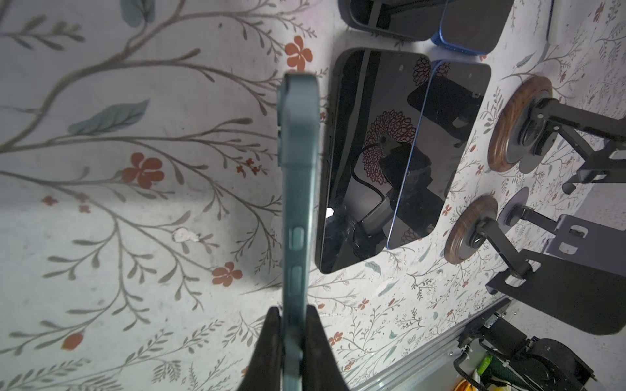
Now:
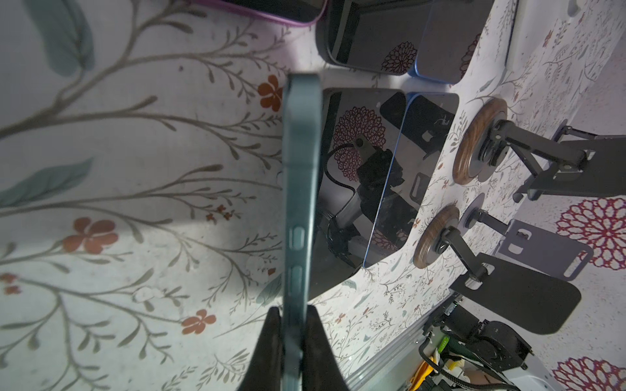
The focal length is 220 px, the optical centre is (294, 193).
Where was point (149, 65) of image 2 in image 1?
[195, 21]
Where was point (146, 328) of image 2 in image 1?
[182, 270]
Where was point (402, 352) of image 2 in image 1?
[434, 363]
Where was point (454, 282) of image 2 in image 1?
[493, 279]
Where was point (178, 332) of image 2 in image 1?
[208, 280]
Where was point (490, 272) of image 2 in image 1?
[535, 269]
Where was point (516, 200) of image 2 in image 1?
[567, 191]
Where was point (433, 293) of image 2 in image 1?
[470, 299]
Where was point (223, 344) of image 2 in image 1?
[248, 303]
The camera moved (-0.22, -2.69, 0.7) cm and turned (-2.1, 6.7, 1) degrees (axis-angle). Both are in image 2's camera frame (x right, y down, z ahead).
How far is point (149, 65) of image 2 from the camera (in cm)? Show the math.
In image 1: (195, 21)
Lens distortion: small, but non-square pixels can throw off triangulation
Depth ≈ 7.3 cm
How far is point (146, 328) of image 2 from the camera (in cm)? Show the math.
In image 1: (182, 270)
Lens distortion: small, but non-square pixels can throw off triangulation
Depth ≈ 11.2 cm
